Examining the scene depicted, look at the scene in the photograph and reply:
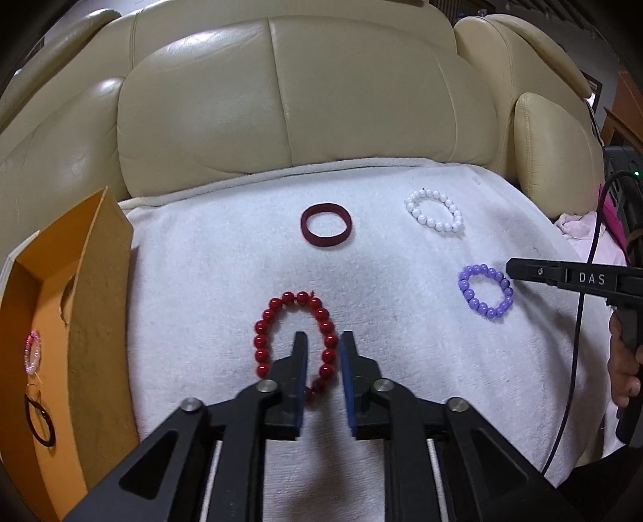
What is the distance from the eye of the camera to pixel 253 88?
0.725 ft

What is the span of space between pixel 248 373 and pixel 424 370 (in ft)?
0.359

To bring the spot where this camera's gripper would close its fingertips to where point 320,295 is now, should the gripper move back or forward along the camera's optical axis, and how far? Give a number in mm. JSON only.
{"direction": "forward", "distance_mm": 40}

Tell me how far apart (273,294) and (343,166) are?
20.1 cm

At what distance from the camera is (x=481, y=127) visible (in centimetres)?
33.5

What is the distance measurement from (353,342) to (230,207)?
0.193 metres

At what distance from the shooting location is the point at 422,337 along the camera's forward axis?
153 millimetres

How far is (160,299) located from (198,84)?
26.2 cm

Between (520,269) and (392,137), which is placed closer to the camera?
(520,269)

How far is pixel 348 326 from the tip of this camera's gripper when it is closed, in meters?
0.032

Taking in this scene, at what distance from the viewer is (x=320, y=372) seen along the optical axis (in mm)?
134

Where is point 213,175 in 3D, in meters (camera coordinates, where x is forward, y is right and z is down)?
(0.260, -0.130, -0.121)

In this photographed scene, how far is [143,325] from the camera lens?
0.492ft

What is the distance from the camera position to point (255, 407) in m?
0.069

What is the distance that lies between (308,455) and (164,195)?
314 millimetres

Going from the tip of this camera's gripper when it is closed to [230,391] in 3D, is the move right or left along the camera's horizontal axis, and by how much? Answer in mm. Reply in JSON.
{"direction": "left", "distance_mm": 54}

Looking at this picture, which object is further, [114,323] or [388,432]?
[114,323]

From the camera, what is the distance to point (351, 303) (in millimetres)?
167

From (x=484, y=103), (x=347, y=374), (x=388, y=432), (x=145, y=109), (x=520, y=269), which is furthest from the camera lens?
(x=484, y=103)

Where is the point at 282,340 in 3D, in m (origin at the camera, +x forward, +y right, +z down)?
(0.149, -0.024, 0.040)

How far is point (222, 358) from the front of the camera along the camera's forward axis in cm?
14.0

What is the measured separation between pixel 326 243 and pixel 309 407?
0.405 feet

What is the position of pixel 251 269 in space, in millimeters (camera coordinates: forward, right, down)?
(183, -53, -5)

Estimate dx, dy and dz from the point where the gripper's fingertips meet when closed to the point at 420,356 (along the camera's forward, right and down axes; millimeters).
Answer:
(14, 64, 17)

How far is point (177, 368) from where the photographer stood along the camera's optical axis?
0.439 feet

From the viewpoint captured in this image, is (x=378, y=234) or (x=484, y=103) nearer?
(x=378, y=234)

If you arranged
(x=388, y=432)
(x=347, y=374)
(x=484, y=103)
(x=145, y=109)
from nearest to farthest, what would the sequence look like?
1. (x=388, y=432)
2. (x=347, y=374)
3. (x=145, y=109)
4. (x=484, y=103)
